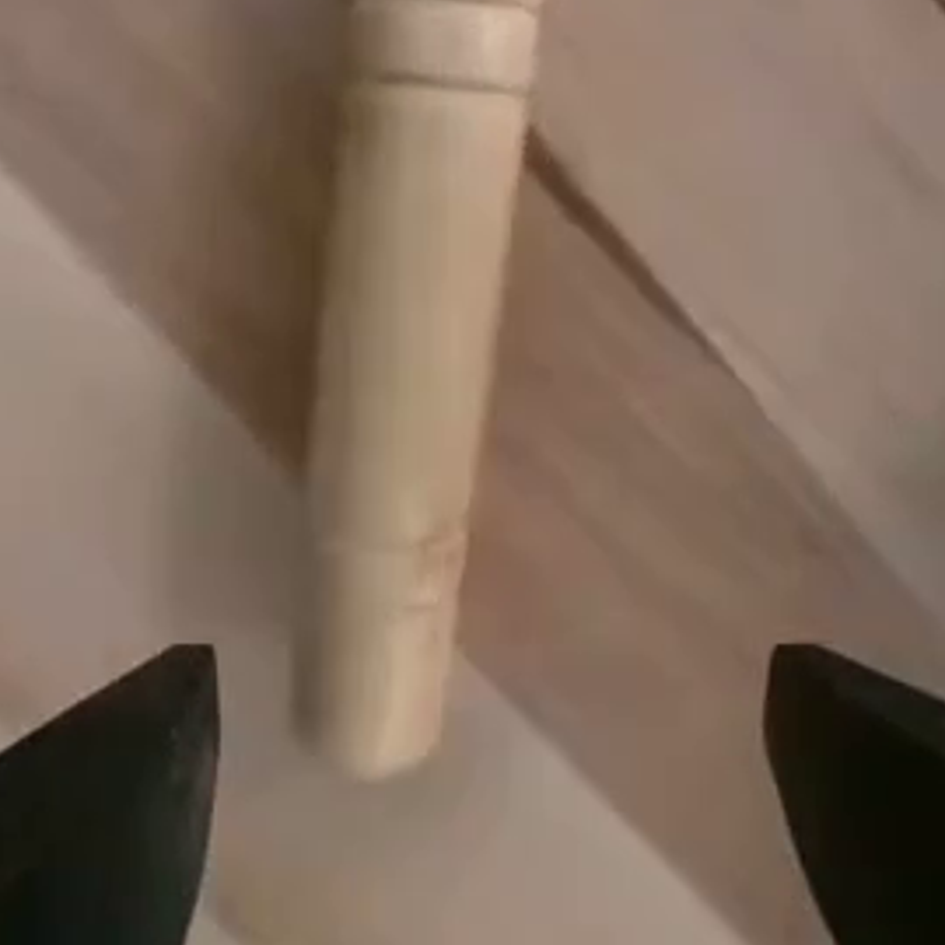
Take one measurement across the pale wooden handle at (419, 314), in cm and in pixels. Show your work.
Physical size ≈ 1.8 cm
Opposite edges: (324, 302), (498, 324)
Size in pixels = sqrt((498 - 324)^2 + (324 - 302)^2) = 175 px
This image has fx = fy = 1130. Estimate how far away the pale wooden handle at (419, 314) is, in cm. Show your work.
Distance = focal length * physical size / size in pixels = 1130 * 1.8 / 175 = 11.6 cm
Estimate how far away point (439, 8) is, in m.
0.103
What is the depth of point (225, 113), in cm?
11.8
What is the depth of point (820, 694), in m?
0.094
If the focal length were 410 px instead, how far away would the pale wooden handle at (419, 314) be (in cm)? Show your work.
Distance = focal length * physical size / size in pixels = 410 * 1.8 / 175 = 4.2 cm
